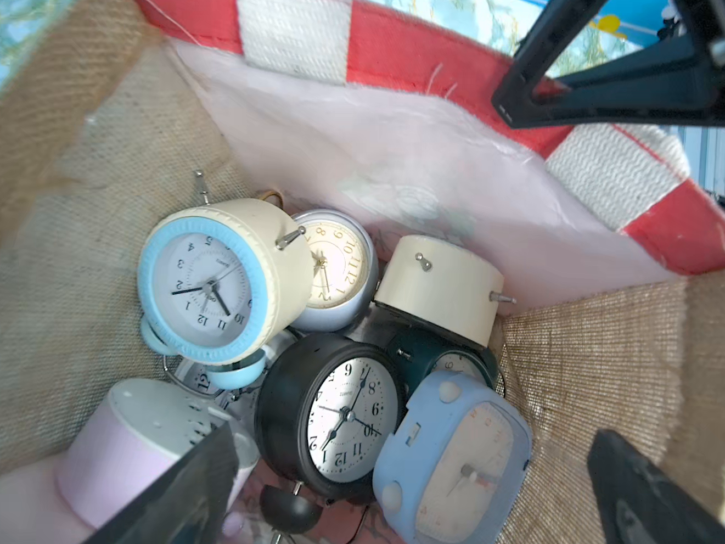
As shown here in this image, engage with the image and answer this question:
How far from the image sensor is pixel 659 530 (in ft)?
0.220

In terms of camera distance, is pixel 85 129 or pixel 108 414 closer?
pixel 85 129

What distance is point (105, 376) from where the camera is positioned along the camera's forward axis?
22.8cm

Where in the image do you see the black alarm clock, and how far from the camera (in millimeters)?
(333,416), 233 millimeters

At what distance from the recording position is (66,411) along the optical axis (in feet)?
0.688

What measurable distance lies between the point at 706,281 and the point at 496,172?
3.71 inches

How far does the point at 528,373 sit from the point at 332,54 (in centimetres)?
22.3

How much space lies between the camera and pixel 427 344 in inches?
10.71

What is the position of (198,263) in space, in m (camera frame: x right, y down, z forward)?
(-0.091, -0.006, 0.223)

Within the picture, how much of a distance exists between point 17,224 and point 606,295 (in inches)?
9.95

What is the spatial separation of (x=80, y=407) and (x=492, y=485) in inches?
9.35

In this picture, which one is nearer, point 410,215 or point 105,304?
point 105,304

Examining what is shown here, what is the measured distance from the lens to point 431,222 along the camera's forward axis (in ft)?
0.793

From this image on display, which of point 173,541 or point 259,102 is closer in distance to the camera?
point 173,541

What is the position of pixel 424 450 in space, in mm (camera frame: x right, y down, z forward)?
(38, 97, 221)

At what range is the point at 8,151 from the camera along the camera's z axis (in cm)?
12.3

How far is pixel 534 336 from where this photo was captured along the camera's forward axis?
0.816 feet

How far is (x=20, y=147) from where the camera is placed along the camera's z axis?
125 mm
